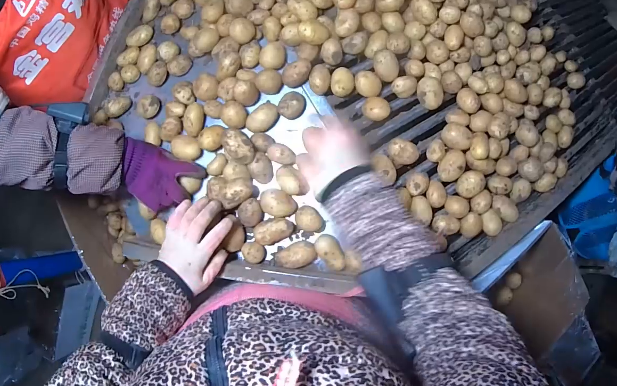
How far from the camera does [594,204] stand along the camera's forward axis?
0.548 metres

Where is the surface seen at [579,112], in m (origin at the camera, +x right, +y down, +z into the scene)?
(0.617, -0.193, 0.551)

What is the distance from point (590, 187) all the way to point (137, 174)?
909mm

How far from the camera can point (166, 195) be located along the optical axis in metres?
0.483

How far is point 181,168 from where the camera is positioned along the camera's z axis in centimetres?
48.3

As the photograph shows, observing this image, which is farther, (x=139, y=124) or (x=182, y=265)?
(x=139, y=124)

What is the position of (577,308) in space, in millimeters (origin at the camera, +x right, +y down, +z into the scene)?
(558, 258, 491)

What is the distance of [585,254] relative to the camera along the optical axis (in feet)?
1.977

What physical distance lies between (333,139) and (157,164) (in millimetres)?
266

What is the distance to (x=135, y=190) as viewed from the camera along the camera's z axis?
0.457 meters

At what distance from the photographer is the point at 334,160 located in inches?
16.70

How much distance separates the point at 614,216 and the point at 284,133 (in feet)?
2.426

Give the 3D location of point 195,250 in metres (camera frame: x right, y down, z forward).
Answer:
(-0.161, 0.078, 0.436)

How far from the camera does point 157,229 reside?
1.655 feet

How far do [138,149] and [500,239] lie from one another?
24.19 inches

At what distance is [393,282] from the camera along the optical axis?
35.0cm

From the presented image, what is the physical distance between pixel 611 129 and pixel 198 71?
94.6 centimetres

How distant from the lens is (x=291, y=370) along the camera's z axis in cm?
19.1

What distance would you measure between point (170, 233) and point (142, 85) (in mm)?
304
